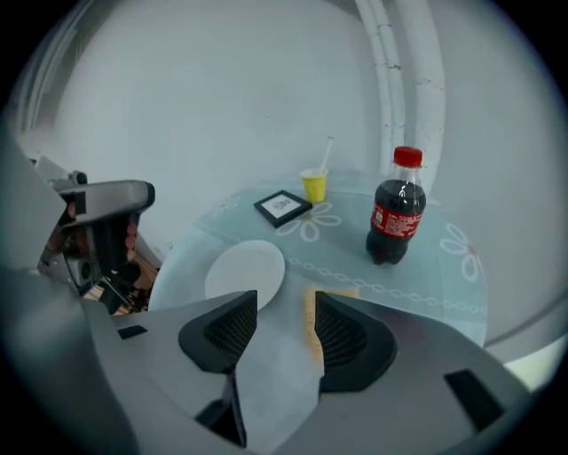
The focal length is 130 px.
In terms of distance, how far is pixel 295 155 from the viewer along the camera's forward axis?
0.688 meters

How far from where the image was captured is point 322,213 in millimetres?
314

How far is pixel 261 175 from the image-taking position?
0.756 meters

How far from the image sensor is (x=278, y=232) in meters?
0.302

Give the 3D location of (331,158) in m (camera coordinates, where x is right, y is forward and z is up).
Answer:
(0.268, 0.696, 0.395)

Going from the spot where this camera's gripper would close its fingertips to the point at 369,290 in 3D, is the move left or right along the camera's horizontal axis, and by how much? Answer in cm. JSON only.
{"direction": "right", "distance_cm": 12.4}

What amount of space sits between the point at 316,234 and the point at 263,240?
11.6cm

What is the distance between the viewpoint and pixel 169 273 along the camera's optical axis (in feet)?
0.910

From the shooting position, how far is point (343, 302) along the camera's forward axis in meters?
0.072

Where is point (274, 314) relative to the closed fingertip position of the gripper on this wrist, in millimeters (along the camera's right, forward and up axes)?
(-7, 60, -67)

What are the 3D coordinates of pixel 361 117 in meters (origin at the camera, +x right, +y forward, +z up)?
(0.419, 0.549, 0.598)

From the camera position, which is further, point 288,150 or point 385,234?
point 288,150

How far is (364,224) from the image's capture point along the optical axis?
0.832ft

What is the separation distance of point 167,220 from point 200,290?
3.621ft

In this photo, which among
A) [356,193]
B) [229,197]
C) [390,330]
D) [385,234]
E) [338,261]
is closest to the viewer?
[390,330]

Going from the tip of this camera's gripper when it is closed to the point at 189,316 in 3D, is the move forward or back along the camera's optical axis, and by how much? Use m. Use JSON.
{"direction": "back", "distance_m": 0.055}

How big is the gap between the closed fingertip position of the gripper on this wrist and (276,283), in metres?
0.101

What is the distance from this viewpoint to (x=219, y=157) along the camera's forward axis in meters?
0.680

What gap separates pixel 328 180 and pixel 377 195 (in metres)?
0.340

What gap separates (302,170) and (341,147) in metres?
0.258

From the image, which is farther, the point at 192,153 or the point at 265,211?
the point at 192,153

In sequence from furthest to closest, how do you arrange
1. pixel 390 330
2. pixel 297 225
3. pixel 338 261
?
pixel 297 225 > pixel 338 261 > pixel 390 330

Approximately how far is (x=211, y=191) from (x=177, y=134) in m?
0.416

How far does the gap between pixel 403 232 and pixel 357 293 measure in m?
0.099

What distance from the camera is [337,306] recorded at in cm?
6.9

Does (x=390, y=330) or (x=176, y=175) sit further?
(x=176, y=175)

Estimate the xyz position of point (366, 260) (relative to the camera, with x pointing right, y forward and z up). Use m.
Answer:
(0.131, 0.193, -0.053)
